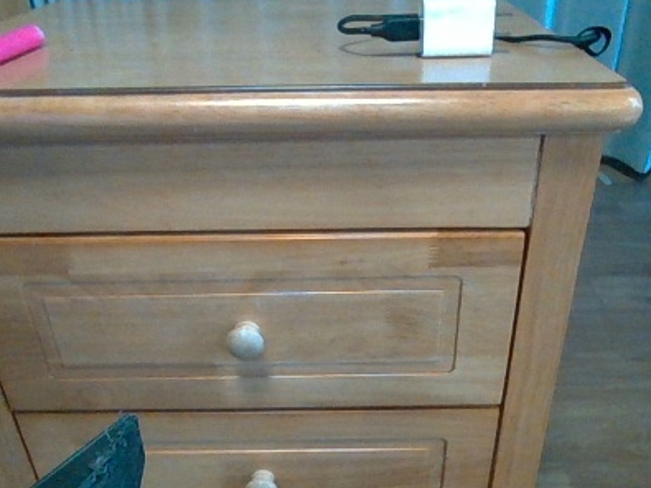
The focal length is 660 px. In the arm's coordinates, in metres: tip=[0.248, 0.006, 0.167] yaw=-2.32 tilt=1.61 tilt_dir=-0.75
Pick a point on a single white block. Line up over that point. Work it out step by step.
Single white block: pixel (457, 22)
Spot straight below the gripper: below the picture
Gap right in the picture ≈ 0.064 m
Gap up in the picture ≈ 0.372 m
Picture right, in the arm's axes = (cos(yaw), sin(yaw)) = (cos(-2.32), sin(-2.32)) = (-0.681, -0.732)
Picture up, in the arm's axes = (-sin(yaw), cos(yaw)) = (0.732, -0.681)
Move = gap right × picture right + gap up × picture up = 0.064 × (-0.681, -0.732) + 0.372 × (0.732, -0.681) = (0.229, -0.300) m
Goal = tip + move = (0.248, 0.006) + (0.229, -0.300) = (0.477, -0.294) m
Distance to move = √(0.229² + (-0.300)²) = 0.377 m
Lined up before the move (within 0.02 m)? 0.377 ≥ 0.02, so no
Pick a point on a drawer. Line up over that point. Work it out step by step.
Drawer: pixel (361, 327)
Spot straight below the gripper: below the picture
Gap right in the picture ≈ -0.003 m
Gap up in the picture ≈ 0.311 m
Picture right, in the arm's axes = (cos(yaw), sin(yaw)) = (cos(-2.32), sin(-2.32)) = (-0.681, -0.732)
Picture up, in the arm's axes = (-sin(yaw), cos(yaw)) = (0.732, -0.681)
Move = gap right × picture right + gap up × picture up = -0.003 × (-0.681, -0.732) + 0.311 × (0.732, -0.681) = (0.230, -0.210) m
Goal = tip + move = (0.248, 0.006) + (0.230, -0.210) = (0.478, -0.204) m
Distance to move = √(0.230² + (-0.210)²) = 0.311 m
Lined up before the move (within 0.02 m)? 0.311 ≥ 0.02, so no
